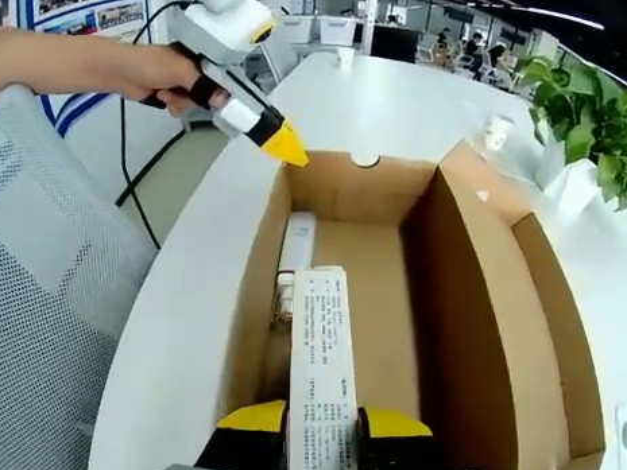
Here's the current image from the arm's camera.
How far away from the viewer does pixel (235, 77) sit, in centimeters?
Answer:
23 centimeters
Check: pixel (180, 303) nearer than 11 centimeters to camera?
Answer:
No
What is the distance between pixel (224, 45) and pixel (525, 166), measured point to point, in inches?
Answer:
25 inches
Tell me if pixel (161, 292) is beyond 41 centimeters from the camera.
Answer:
No
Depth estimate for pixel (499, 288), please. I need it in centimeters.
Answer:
17 centimeters
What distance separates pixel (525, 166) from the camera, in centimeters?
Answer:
51 centimeters
